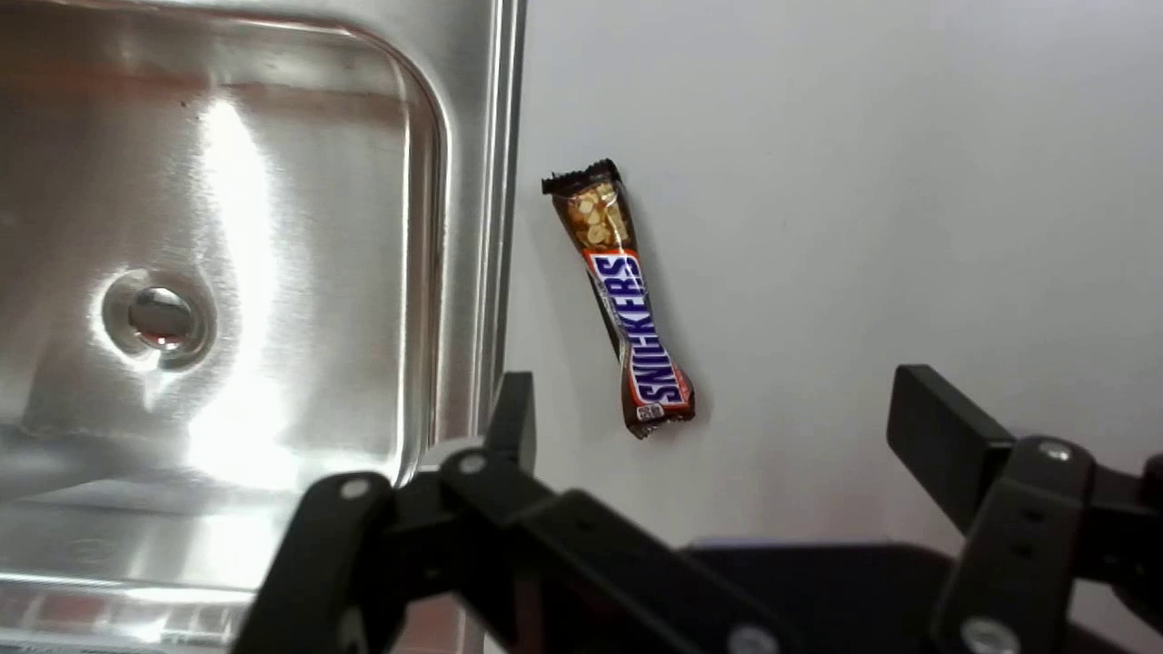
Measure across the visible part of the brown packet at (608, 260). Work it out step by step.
Actual size ≈ 12.2 cm
Opposite edges: (577, 172), (666, 423)
Size in pixels = √((666 − 577)² + (423 − 172)²) = 266 px
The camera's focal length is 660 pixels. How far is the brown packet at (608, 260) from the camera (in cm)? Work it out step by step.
Depth = focal length × actual size ÷ size in pixels = 660 × 12.2 ÷ 266 = 30.3 cm
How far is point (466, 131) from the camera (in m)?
0.30
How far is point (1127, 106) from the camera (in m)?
0.30
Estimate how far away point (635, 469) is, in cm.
34.9
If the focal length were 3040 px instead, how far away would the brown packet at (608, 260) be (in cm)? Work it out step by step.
Depth = focal length × actual size ÷ size in pixels = 3040 × 12.2 ÷ 266 = 139.4 cm
